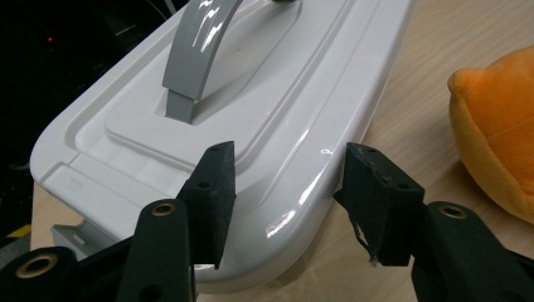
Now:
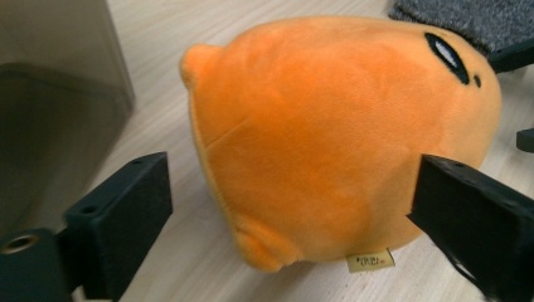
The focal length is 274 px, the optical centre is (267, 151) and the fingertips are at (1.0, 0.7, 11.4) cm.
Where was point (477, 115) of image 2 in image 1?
out of view
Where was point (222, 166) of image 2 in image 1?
[510, 147]
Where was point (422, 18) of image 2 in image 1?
out of view
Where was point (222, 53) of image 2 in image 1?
[494, 72]
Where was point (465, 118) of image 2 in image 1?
out of view
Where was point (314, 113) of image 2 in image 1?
out of view
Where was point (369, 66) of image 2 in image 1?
out of view
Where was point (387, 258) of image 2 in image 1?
out of view
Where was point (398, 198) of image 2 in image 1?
out of view
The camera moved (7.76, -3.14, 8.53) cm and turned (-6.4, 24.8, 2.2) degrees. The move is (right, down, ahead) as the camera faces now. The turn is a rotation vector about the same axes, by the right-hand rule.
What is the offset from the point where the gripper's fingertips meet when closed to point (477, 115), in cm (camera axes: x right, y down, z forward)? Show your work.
Same point in image 1: out of view, so can't triangulate
Estimated depth ≈ 10.6 cm
Right of the camera = (x − centre x) × depth ÷ focal length = (477 − 267) × 10.6 ÷ 274 = 8.1 cm
Down from the camera = (y − centre y) × depth ÷ focal length = (115 − 151) × 10.6 ÷ 274 = -1.4 cm
Offset = (right, down, depth) − fingertips = (8.1, -1.4, 10.6) − (1.0, 0.7, 11.4) = (7.1, -2.1, -0.8) cm
Is that point where the fingertips would close? no
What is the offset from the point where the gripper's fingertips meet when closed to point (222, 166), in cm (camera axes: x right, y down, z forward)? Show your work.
Same point in image 1: (510, 147)
Lens distortion: small
Without the rotation = (510, 147) rotated by (6.4, -24.8, -2.2) degrees = (350, 115)
Shift in x = 350 − 222 = 128 px
Pixels from centre = 350 − 267 = 83 px
Depth = (focal length × move right − pixels from centre × move ahead) ÷ shift = (274 × 7.76 − 83 × 8.53) ÷ 128 = (2126.24 − 707.99) ÷ 128 = 1418.25 ÷ 128 = 11.1 cm
Right of the camera = (x − centre x) × depth ÷ focal length = (222 − 267) × 11.1 ÷ 274 = -1.8 cm
Down from the camera = (y − centre y) × depth ÷ focal length = (166 − 151) × 11.1 ÷ 274 = 0.6 cm
Offset = (right, down, depth) − fingertips = (-1.8, 0.6, 11.1) − (1.0, 0.7, 11.4) = (-2.8, -0.1, -0.3) cm
Is that point where the fingertips would close? maybe
